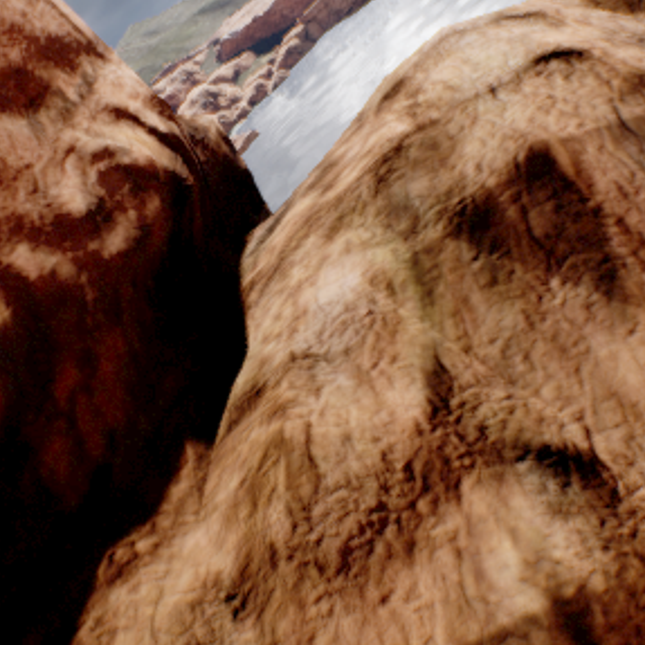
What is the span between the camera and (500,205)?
3.89 metres

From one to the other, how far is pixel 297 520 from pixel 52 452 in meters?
1.17

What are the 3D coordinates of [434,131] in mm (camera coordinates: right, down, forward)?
(706, -1238, 4559)

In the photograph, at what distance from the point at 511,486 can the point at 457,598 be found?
50 cm

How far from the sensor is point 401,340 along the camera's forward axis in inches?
148

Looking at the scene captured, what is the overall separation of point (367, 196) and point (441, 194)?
0.54 meters

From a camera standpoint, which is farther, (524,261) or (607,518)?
(524,261)

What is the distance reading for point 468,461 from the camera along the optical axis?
10.5 feet

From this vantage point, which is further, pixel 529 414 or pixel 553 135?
pixel 553 135

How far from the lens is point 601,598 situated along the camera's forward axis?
2.75 metres

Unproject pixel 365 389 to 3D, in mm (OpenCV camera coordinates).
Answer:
(194, 306, 3586)

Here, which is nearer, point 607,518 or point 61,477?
point 607,518

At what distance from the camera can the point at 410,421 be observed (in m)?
3.39

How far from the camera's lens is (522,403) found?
3477mm

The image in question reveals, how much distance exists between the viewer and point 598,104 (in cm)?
400

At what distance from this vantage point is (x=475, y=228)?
3942mm

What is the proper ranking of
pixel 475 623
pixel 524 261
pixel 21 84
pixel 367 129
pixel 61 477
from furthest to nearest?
pixel 367 129 → pixel 21 84 → pixel 524 261 → pixel 61 477 → pixel 475 623

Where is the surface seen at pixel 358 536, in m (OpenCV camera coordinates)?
(0.13, 0.84, 3.05)

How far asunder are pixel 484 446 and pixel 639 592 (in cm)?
76

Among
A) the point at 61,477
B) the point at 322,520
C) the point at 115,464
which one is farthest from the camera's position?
the point at 115,464

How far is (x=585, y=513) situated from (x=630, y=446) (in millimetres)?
457

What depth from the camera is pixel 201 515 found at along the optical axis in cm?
349

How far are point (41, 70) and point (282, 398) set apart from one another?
272cm
